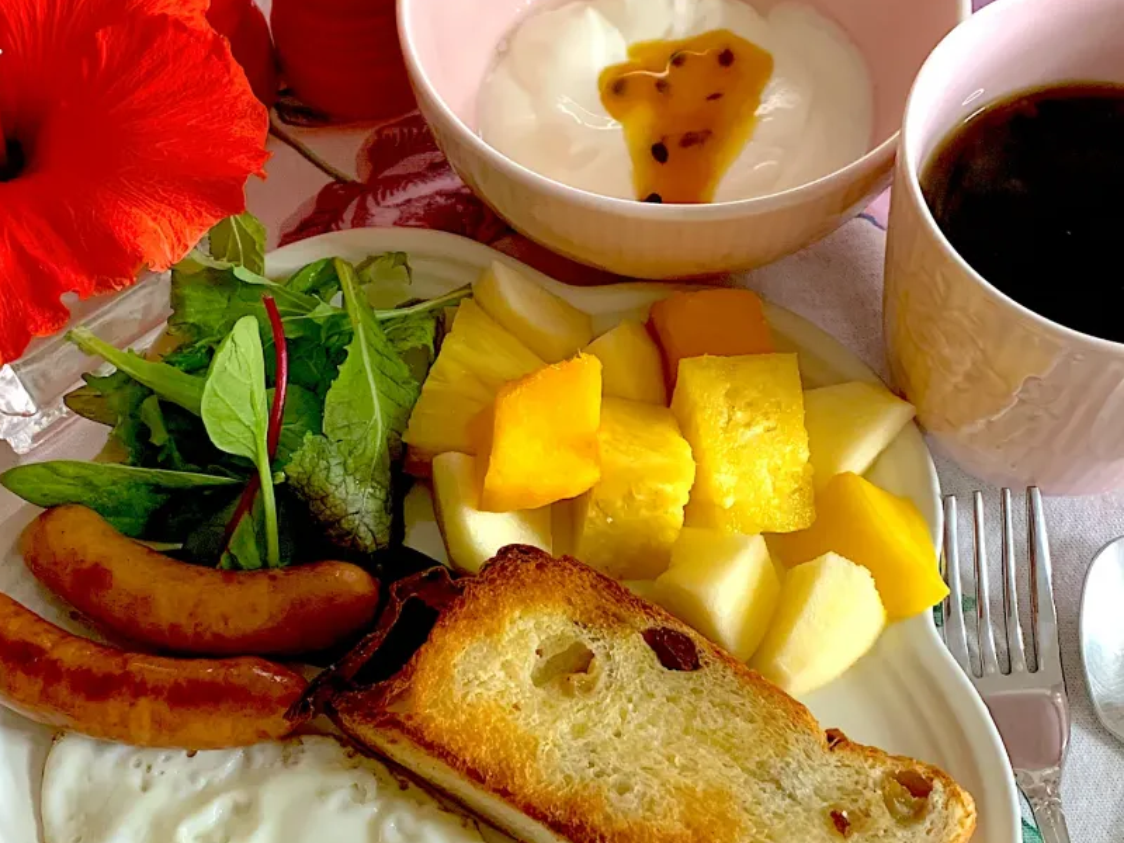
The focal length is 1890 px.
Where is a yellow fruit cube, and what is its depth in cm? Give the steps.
Location: (746, 443)
Edges: (728, 356), (765, 531)
Size in the image = sqrt((765 - 728)^2 + (531 - 356)^2) = 179 px
Real size ≈ 3.5 cm
Distance = focal length * real size / size in the image = 1890 * 3.5 / 179 = 37.0 cm
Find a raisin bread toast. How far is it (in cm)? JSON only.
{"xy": [665, 784], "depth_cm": 34.2}
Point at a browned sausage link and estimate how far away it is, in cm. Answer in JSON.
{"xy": [111, 680], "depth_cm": 35.0}
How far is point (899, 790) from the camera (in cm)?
33.8
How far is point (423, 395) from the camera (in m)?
0.377
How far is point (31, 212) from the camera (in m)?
0.328
